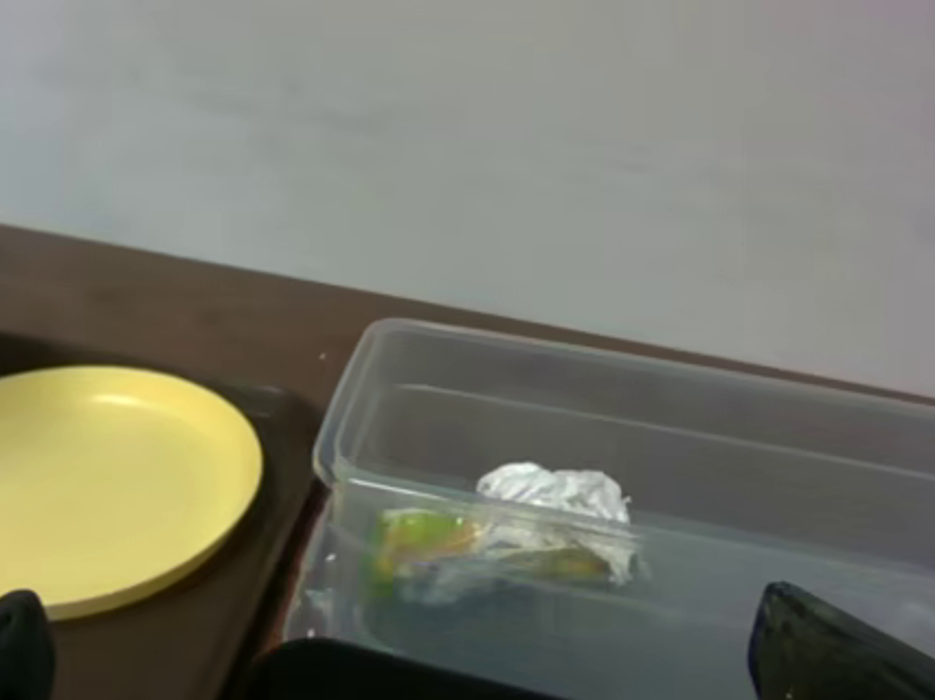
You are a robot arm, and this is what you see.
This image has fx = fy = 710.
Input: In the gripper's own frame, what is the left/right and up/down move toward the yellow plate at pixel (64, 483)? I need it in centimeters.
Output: It's 16.5 centimeters to the left and 12.1 centimeters down.
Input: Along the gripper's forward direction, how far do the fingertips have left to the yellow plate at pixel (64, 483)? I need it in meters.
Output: Looks like 0.236 meters.
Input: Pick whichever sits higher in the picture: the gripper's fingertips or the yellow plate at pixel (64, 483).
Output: In the picture, the yellow plate at pixel (64, 483) appears higher than the gripper's fingertips.
